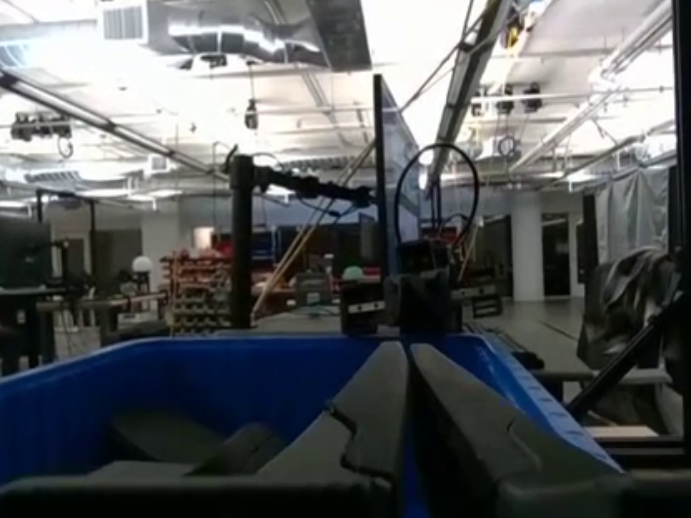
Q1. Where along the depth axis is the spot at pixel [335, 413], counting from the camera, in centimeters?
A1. 7.2 centimeters.

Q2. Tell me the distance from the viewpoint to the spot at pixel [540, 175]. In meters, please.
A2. 5.067 meters.

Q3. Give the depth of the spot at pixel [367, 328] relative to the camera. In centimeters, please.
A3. 67.1 centimeters.

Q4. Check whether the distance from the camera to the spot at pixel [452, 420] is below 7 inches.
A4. Yes.

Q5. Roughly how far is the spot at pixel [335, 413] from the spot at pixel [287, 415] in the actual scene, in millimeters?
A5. 596 millimeters.

